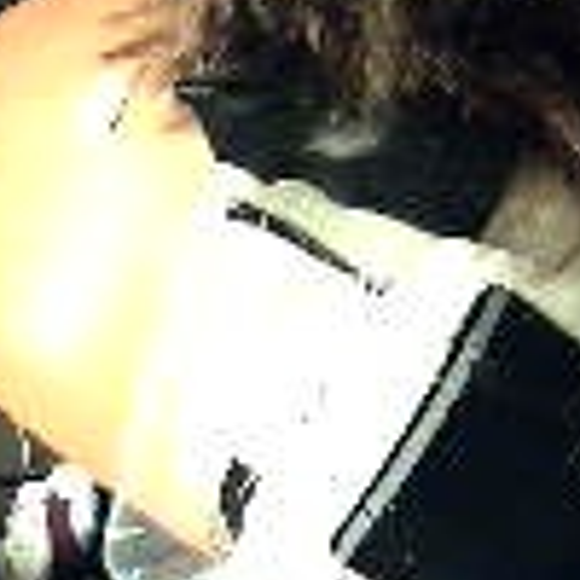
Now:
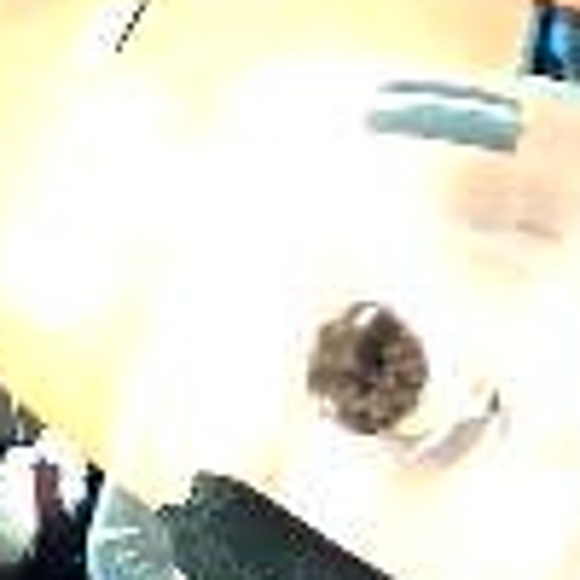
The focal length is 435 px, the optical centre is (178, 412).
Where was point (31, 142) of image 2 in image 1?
[40, 206]
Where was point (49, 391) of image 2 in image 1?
[63, 425]
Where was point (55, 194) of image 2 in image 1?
[63, 254]
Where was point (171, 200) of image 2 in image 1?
[162, 260]
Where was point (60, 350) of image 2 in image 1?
[72, 390]
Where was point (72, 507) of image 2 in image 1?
[82, 536]
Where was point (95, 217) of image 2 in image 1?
[99, 275]
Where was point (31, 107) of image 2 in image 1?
[38, 173]
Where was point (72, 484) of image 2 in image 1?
[81, 518]
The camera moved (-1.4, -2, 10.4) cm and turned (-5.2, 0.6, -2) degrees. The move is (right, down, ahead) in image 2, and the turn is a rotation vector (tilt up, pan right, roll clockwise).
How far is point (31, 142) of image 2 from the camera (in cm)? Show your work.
Same point in image 1: (40, 206)
Lens distortion: too large to triangulate
Depth by eye: about 77.2 cm
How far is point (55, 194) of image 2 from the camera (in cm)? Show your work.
Same point in image 1: (63, 254)
Lens distortion: too large to triangulate
Depth by eye: about 70.9 cm
